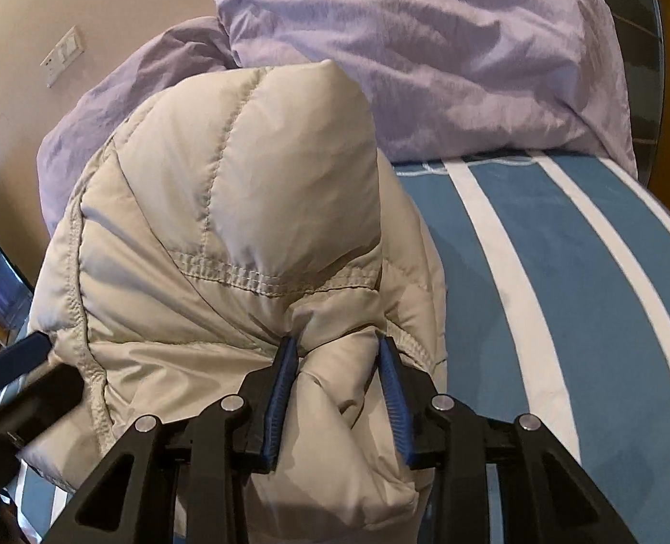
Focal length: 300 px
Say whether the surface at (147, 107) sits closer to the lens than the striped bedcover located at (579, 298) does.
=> Yes.
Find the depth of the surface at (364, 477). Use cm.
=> 7.2 cm.
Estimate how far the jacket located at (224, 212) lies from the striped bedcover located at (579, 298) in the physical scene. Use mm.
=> 234 mm.
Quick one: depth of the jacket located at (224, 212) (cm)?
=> 10.9 cm.
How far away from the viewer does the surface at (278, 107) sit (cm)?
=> 10.4 cm.
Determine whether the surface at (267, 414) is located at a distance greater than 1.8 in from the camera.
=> Yes.
